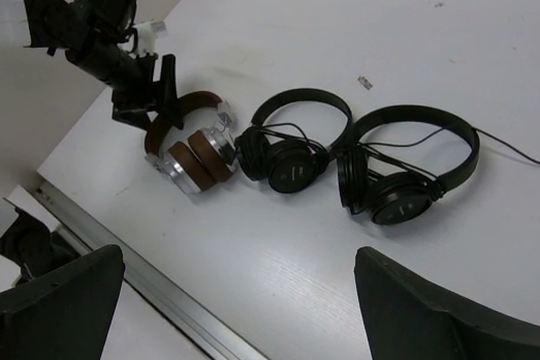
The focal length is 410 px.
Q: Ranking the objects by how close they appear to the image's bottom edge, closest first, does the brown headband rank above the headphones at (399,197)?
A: no
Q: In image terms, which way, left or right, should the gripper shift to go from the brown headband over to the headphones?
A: right
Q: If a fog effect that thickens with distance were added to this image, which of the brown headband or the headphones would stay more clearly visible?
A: the headphones
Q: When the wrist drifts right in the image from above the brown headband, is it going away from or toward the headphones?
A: toward
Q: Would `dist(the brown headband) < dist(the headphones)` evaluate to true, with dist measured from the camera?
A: no
